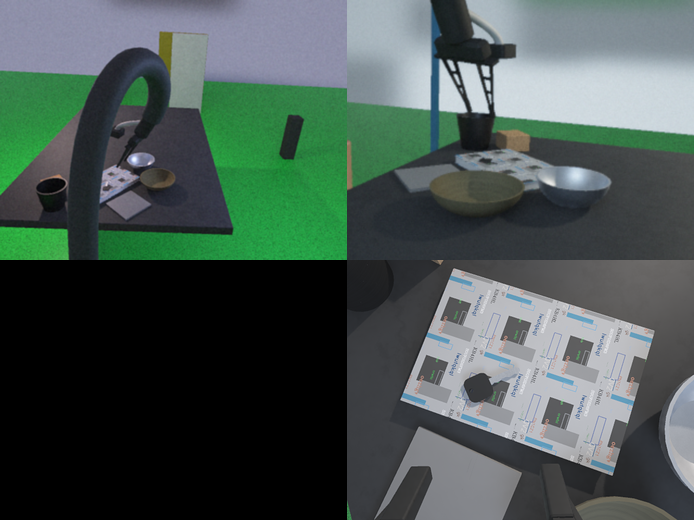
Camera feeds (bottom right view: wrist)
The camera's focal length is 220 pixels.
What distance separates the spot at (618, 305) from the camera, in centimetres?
Around 21.3 centimetres
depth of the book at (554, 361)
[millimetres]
Around 193 millimetres
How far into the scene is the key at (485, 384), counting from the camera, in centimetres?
Around 18.9 centimetres
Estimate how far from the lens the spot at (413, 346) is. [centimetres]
Around 21.4 centimetres
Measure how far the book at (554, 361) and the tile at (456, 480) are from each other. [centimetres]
Around 13.8 centimetres
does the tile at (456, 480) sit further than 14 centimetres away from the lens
Yes
